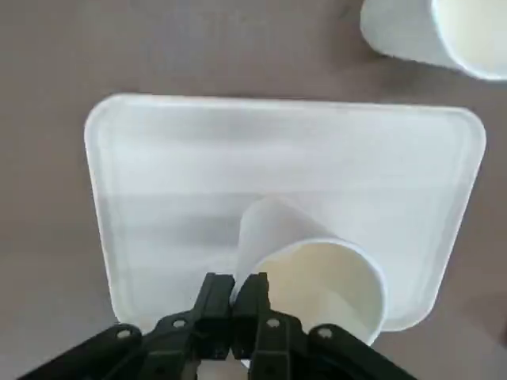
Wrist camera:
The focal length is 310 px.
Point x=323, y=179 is 0.0 centimeters above the tabletop.
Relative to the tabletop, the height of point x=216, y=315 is 15.1 centimeters.
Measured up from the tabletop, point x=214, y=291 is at 13.4 centimeters.
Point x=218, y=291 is 13.4 centimeters above the tabletop.
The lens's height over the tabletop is 23.5 centimeters.
